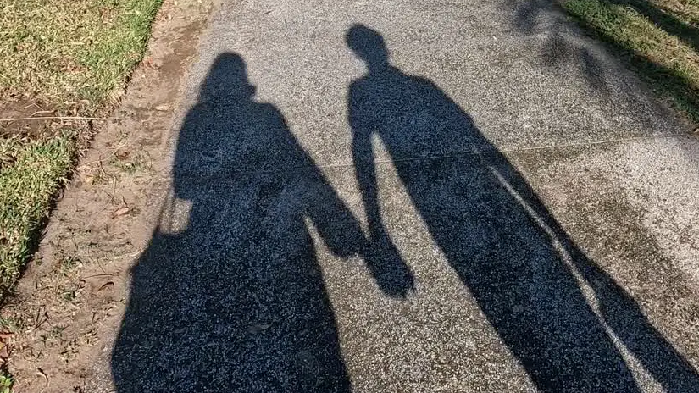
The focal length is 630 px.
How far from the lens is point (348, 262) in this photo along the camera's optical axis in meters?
3.14

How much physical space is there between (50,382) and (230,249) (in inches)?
38.5

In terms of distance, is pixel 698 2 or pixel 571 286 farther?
pixel 698 2

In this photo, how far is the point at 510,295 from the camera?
9.55 ft

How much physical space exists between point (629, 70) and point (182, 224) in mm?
3631

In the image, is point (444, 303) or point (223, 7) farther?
point (223, 7)

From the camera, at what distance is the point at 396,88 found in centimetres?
474

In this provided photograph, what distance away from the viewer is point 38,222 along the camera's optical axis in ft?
11.1

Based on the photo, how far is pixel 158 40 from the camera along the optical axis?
5597mm

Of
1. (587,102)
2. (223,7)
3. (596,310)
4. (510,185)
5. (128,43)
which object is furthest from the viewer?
(223,7)

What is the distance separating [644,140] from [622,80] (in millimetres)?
910

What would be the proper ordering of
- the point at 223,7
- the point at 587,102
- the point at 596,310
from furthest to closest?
the point at 223,7 > the point at 587,102 > the point at 596,310

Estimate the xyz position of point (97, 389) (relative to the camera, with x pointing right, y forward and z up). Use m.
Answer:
(-1.00, 2.60, -0.76)

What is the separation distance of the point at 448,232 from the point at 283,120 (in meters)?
1.60

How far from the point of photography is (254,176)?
377 cm

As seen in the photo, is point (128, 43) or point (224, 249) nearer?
point (224, 249)

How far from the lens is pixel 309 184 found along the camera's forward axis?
3693 millimetres

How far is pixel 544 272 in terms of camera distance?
302cm

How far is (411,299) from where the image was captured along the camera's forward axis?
2.92 meters

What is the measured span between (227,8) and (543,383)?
4970 millimetres

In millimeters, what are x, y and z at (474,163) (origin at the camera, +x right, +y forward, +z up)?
(776, 3833, 208)

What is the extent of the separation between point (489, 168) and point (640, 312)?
4.22ft

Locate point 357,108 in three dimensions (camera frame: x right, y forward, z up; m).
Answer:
(0.06, 4.48, 0.63)
